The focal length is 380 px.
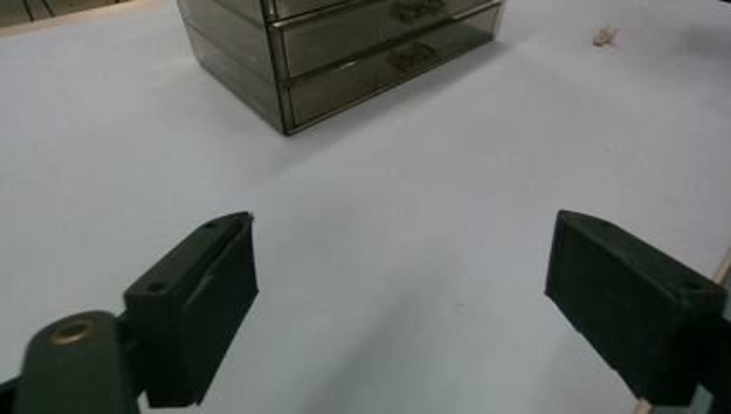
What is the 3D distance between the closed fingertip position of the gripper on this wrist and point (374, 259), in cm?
7.5

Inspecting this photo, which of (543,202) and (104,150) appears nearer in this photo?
(543,202)

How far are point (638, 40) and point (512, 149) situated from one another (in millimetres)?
226

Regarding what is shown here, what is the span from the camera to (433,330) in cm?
16.3

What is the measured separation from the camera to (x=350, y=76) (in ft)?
0.83

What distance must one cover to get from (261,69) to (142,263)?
4.91 inches

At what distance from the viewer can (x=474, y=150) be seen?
0.24 metres

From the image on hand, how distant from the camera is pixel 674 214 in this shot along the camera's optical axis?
0.21m

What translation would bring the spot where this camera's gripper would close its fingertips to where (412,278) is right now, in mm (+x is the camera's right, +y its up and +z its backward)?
(13, -27, -66)

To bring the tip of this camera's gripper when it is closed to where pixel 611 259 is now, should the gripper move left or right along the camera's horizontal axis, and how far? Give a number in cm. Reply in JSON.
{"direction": "right", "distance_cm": 3.9}

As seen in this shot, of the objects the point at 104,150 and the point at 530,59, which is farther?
the point at 530,59

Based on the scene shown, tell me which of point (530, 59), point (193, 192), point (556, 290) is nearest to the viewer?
point (556, 290)

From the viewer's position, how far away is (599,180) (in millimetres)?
226

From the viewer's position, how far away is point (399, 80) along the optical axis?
0.29 metres

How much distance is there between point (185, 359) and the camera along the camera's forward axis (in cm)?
6.5

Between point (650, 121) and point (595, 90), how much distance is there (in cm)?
4.6

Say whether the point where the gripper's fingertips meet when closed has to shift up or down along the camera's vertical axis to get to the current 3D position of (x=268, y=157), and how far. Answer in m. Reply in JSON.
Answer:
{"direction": "up", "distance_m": 0.038}

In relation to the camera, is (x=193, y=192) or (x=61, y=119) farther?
(x=61, y=119)

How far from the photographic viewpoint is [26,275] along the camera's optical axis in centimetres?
17.6

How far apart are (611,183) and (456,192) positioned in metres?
0.10

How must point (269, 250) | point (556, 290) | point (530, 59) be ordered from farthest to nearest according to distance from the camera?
point (530, 59), point (269, 250), point (556, 290)

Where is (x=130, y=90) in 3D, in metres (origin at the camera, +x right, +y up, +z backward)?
(-0.176, 0.087, -0.278)

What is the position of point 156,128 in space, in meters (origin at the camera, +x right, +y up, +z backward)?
(-0.141, 0.053, -0.250)

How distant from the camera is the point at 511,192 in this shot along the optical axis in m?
0.22

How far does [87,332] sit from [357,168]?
0.585 feet

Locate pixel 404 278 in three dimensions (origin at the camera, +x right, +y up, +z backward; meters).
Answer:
(0.018, -0.034, -0.179)

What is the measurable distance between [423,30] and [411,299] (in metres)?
0.20
